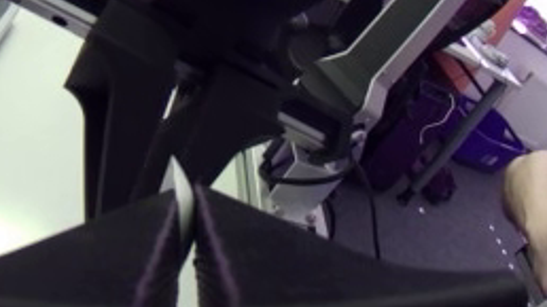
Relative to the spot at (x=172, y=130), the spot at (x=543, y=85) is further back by 290 centimetres.
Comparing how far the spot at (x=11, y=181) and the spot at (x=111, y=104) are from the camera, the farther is the spot at (x=11, y=181).
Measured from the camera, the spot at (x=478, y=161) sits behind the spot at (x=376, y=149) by 86 centimetres.
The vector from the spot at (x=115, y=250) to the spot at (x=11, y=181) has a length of 38 centimetres.
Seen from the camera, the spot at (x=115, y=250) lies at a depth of 7 centimetres.
